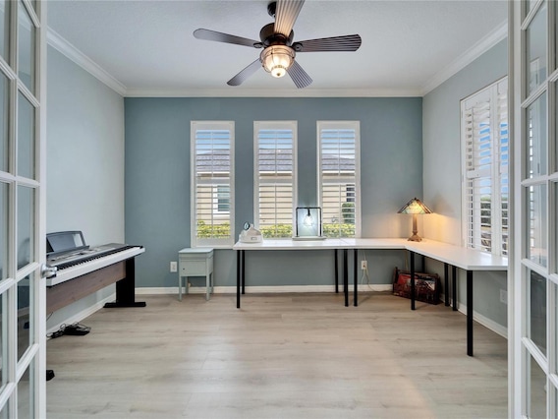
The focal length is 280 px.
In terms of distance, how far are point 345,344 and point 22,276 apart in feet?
7.03

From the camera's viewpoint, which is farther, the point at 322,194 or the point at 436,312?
the point at 322,194

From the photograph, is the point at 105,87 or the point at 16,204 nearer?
the point at 16,204

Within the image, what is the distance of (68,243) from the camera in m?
2.59

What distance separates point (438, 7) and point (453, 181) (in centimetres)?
173

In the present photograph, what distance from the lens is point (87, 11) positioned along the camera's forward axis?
218cm

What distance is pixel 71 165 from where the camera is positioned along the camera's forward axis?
2.75 metres

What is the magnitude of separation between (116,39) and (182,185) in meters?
1.69

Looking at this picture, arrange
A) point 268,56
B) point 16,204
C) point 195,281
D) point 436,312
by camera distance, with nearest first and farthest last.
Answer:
point 16,204 → point 268,56 → point 436,312 → point 195,281

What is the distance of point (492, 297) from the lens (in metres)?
2.58

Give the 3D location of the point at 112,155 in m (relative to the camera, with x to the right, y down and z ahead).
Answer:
(-2.02, -0.65, 3.43)

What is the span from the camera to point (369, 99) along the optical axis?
3.70 metres

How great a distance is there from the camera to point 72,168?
9.08 feet

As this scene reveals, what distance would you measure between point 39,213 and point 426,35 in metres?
3.09

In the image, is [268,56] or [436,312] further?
[436,312]

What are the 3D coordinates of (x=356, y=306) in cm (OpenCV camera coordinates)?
(88, 110, 314)

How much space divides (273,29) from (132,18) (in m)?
1.19

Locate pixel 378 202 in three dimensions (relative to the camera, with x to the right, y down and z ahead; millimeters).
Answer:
(1344, -98, 3720)

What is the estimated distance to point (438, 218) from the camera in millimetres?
3359

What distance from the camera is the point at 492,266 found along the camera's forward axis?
6.86 ft

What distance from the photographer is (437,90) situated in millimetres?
3360

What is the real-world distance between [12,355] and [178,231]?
111 inches

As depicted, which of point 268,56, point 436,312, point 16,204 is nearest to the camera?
point 16,204
